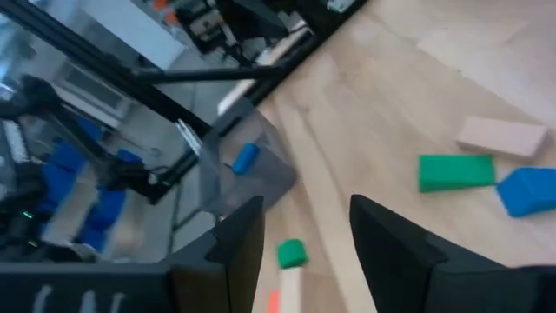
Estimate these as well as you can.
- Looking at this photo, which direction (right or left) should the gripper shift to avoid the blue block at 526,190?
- left
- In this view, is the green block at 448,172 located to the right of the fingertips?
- yes
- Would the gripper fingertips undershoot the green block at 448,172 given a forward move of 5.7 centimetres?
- yes
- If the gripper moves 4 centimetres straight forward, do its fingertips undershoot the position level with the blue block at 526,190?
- yes
